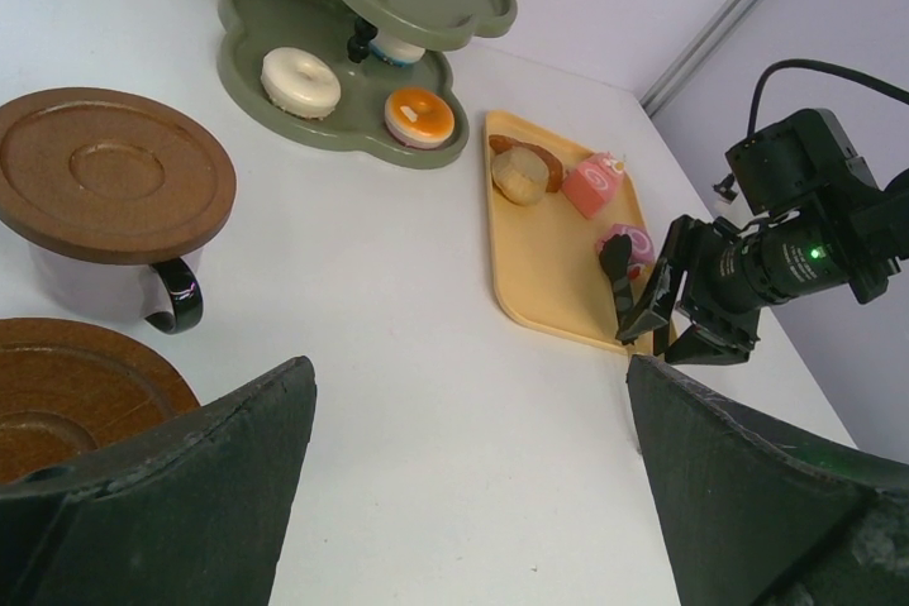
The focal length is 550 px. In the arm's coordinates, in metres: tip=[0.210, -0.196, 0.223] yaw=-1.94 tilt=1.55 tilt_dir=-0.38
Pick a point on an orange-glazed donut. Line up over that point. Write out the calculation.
Orange-glazed donut: at (420, 122)
Spot straight below the gripper: (283, 550)
Offset right in the picture: about 0.038 m
Offset up in the picture: about 0.387 m
Picture right, in the arm's axes = (cos(yaw), sin(yaw)) = (cos(-1.94), sin(-1.94)) = (-0.361, -0.933)
Picture up, in the arm's axes = (-sin(yaw), cos(yaw)) = (0.933, -0.361)
Move = offset right * picture right + offset up * picture up = 0.038 * (-0.361, -0.933) + 0.387 * (0.933, -0.361) = (0.347, -0.175) m
New position = tip + move = (0.210, -0.196) + (0.347, -0.175) = (0.557, -0.371) m
Length of the move = sqrt(0.347^2 + (-0.175)^2) = 0.389 m
Lined up before the move (within 0.02 m)? 0.389 >= 0.02, so no
